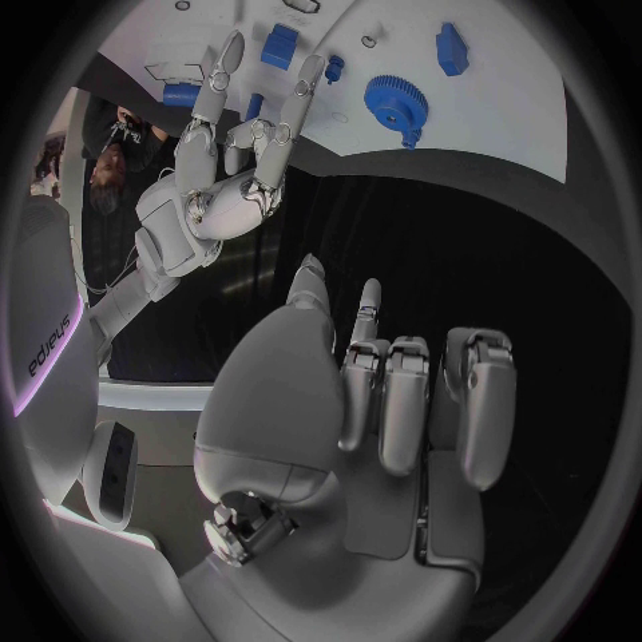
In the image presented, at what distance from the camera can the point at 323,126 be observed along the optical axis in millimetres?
228

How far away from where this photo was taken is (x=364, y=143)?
0.24 metres

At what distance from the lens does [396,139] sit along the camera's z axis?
0.19 meters

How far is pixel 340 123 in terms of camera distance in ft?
0.67
